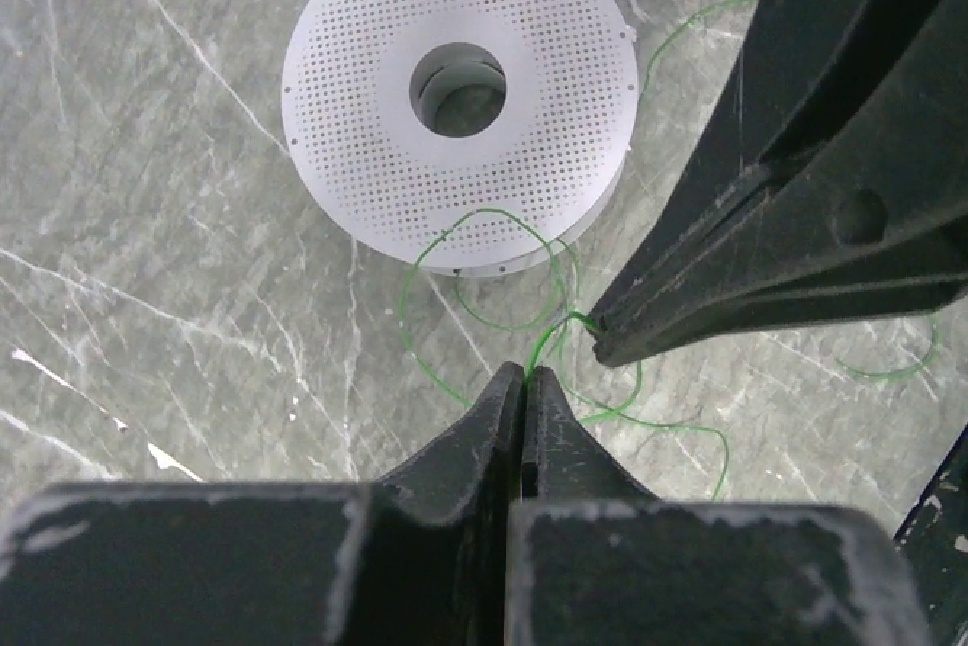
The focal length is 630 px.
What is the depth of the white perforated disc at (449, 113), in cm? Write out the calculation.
Actual size ≈ 19.7 cm
Edge pixels: (282, 113), (634, 113)
Apparent size = 634 - 282 = 352 px
Distance = focal length * actual size / apparent size = 630 * 19.7 / 352 = 35.3 cm
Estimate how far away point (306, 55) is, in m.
0.351
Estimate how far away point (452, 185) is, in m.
0.345
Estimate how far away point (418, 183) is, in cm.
34.6
